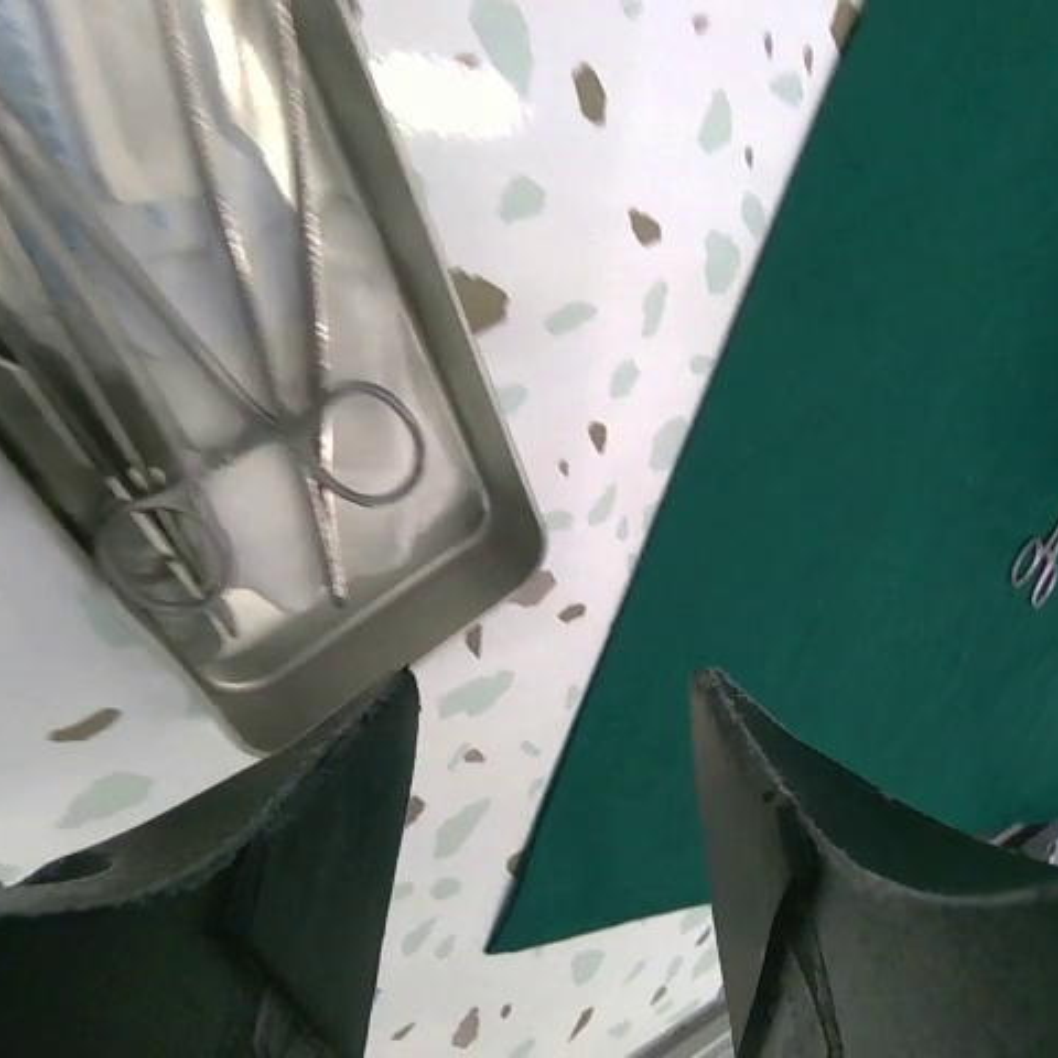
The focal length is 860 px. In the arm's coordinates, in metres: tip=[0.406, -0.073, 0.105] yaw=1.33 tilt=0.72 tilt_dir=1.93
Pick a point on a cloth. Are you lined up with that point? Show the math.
Cloth: at (1037, 214)
Spot straight below the gripper: (388, 533)
Error right in the picture: about 0.299 m
Error up in the picture: about 0.052 m
Picture right, in the arm's axes = (cos(yaw), sin(yaw)) = (cos(1.33), sin(1.33)) = (0.238, 0.971)
Picture up, in the arm's axes = (-sin(yaw), cos(yaw)) = (-0.971, 0.238)
Move = error right * picture right + error up * picture up = 0.299 * (0.238, 0.971) + 0.052 * (-0.971, 0.238) = (0.021, 0.303) m
Target = tip + move = (0.406, -0.073) + (0.021, 0.303) = (0.427, 0.230) m
Length of the move = sqrt(0.021^2 + 0.303^2) = 0.304 m
Lined up (within 0.02 m)? 0.304 >= 0.02, so no
